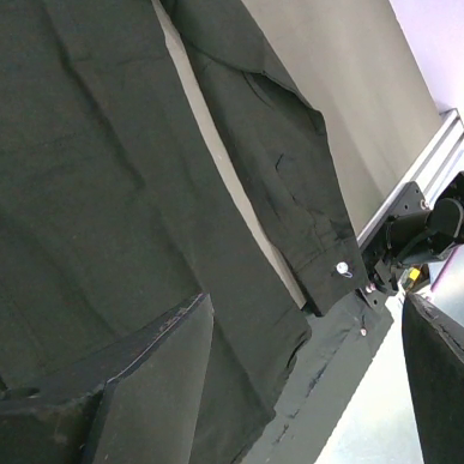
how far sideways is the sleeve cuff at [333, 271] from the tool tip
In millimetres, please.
31 millimetres right
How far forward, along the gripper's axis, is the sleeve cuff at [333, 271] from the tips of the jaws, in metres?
approximately 0.210 metres
